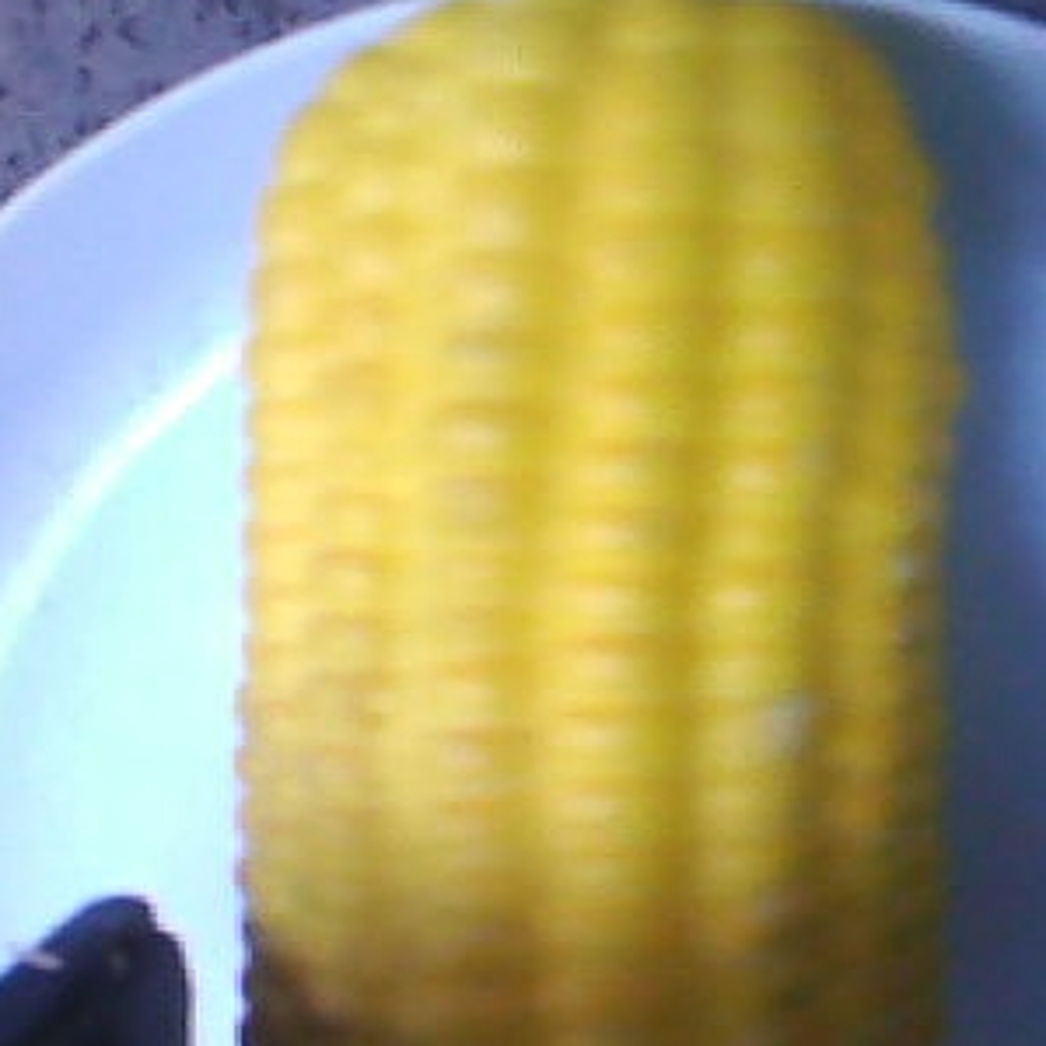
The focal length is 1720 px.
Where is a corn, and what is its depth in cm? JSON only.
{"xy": [603, 369], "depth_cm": 10.4}
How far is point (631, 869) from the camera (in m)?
0.106
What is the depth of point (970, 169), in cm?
13.3
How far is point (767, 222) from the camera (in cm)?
10.7
